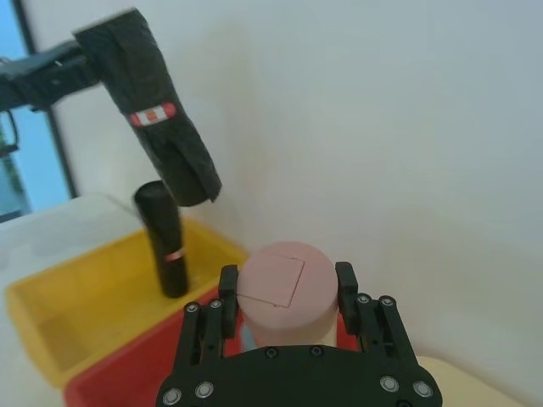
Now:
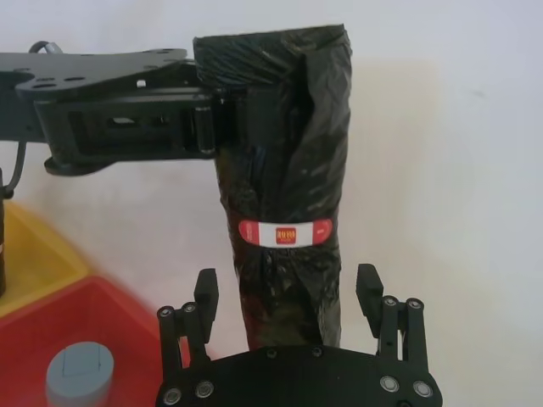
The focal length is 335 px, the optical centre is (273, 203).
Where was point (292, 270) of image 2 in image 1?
moved
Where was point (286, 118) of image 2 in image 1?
moved
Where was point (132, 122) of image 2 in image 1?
moved
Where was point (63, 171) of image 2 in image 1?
moved
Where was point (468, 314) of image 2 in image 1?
out of view
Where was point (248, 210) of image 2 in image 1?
moved
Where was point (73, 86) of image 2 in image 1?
moved
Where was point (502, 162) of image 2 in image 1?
out of view
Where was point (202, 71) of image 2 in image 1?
moved
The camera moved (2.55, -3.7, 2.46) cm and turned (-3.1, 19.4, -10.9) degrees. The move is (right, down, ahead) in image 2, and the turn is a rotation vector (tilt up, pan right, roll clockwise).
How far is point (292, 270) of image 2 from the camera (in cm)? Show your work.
In image 1: it moved, so can't triangulate
Estimated depth ≈ 12.7 cm
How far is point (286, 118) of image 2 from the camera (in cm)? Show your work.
In image 1: it moved, so can't triangulate
Estimated depth ≈ 9.8 cm
